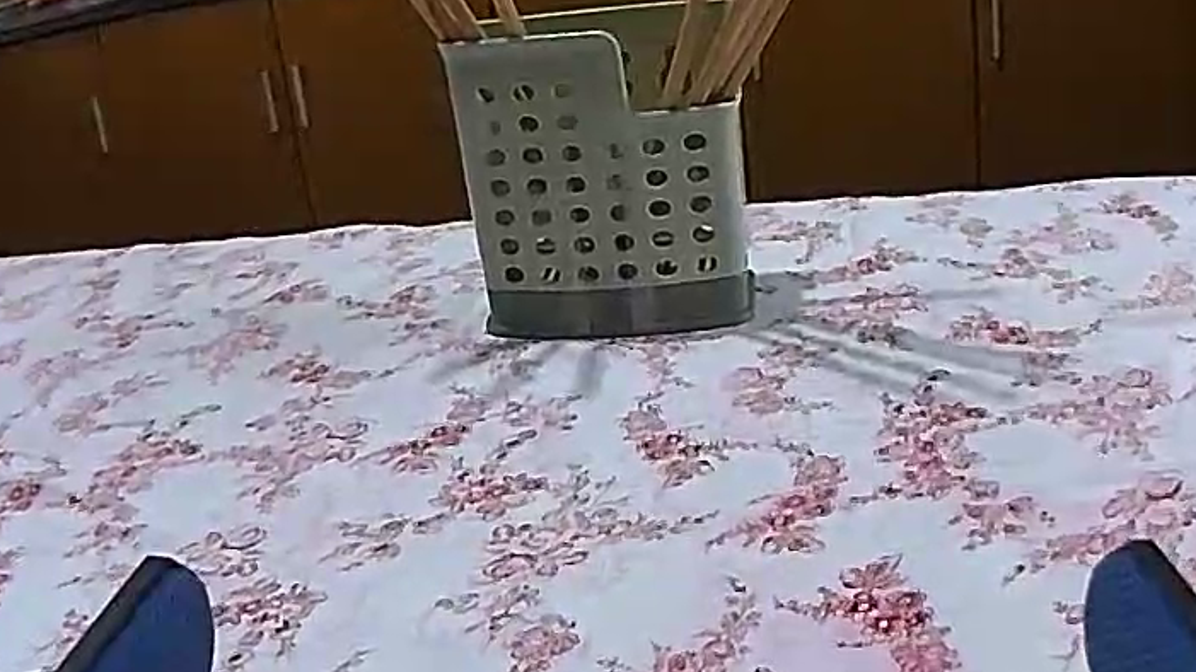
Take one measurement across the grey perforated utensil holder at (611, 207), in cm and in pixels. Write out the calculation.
Actual size ≈ 12.8 cm
Opposite edges: (469, 189), (742, 159)
Size in the image = sqrt((742 - 469)^2 + (189 - 159)^2) = 275 px
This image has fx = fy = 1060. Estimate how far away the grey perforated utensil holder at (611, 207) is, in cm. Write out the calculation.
Distance from the camera = focal length * actual size / size in the image = 1060 * 12.8 / 275 = 49.3 cm
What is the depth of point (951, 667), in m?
0.27
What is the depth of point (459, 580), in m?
0.34
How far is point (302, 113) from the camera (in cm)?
175.2
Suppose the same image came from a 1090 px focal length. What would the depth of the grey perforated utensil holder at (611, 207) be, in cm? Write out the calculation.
Distance from the camera = focal length * actual size / size in the image = 1090 * 12.8 / 275 = 50.7 cm
